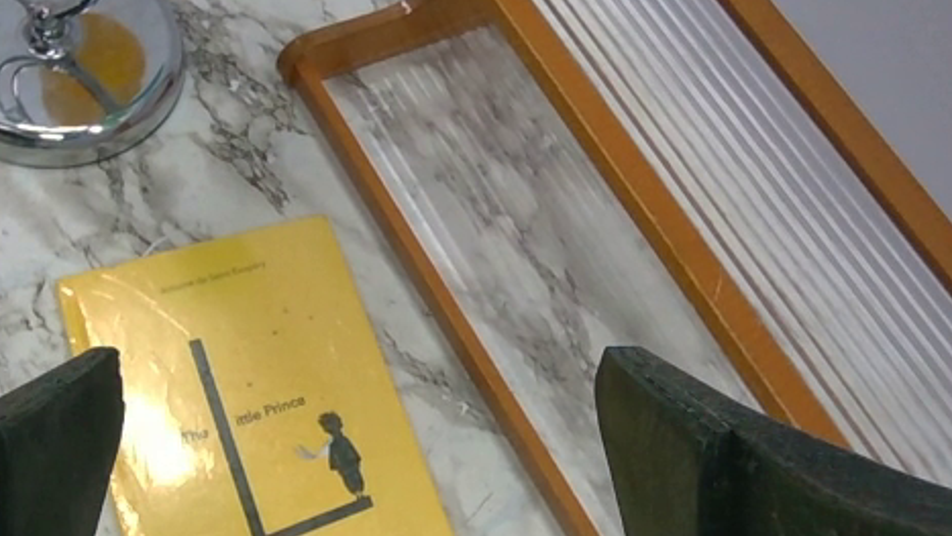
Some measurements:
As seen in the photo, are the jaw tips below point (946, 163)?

yes

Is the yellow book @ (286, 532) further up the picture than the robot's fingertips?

no

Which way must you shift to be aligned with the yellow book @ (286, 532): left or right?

left

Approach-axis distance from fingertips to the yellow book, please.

63 mm

